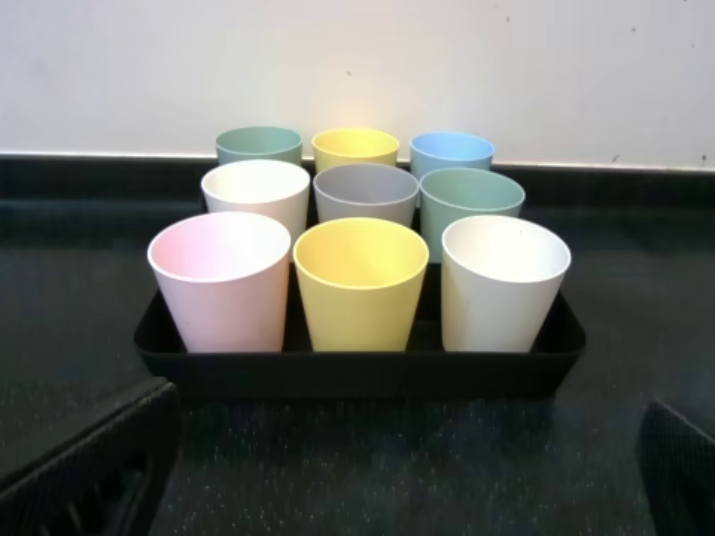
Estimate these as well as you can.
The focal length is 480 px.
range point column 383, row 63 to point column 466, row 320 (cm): 28
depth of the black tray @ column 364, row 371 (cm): 27
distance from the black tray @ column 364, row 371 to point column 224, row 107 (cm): 31
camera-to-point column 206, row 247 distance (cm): 30
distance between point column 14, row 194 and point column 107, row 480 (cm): 53
